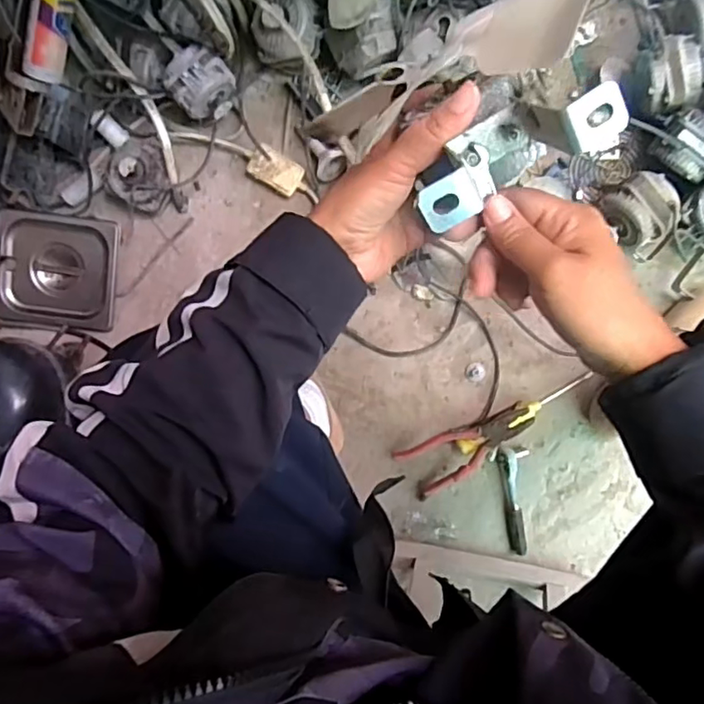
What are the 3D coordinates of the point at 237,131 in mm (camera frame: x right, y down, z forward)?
(-161, -312, 817)

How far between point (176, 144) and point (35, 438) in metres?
0.620

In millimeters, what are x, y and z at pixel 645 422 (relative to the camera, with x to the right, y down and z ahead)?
(157, 37, 312)

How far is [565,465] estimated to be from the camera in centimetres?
81.0

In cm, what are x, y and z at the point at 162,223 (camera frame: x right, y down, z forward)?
(-27.0, -18.3, 82.8)

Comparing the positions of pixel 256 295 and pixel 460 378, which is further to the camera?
pixel 460 378

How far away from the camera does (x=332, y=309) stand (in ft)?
1.150

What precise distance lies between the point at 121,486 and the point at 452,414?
576 mm

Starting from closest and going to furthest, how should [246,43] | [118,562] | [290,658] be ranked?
[290,658], [118,562], [246,43]

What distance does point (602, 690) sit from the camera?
222 mm

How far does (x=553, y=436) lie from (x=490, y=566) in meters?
0.197

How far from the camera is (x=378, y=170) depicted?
33.8 cm

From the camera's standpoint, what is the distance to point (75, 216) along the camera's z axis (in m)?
0.812

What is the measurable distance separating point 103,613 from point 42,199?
76.0cm

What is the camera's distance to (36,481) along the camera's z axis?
0.292 meters

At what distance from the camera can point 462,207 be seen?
11.21 inches

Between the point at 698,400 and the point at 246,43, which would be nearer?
the point at 698,400

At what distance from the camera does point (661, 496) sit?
326 millimetres

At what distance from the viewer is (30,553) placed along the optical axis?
0.801ft

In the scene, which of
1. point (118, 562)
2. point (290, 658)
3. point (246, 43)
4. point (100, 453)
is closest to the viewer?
point (290, 658)

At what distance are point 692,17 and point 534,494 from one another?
0.634m

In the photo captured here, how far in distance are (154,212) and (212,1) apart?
0.914 ft
